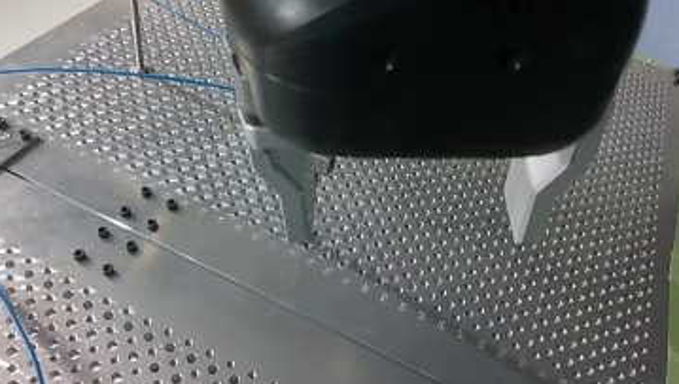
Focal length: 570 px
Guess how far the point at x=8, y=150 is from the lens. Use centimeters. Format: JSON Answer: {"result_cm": 58.8}
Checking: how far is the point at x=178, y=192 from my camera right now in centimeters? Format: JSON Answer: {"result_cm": 59.5}
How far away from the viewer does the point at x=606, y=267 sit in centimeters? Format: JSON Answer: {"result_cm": 62.1}
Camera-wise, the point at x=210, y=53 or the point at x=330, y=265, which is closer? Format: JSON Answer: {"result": "point at x=330, y=265"}
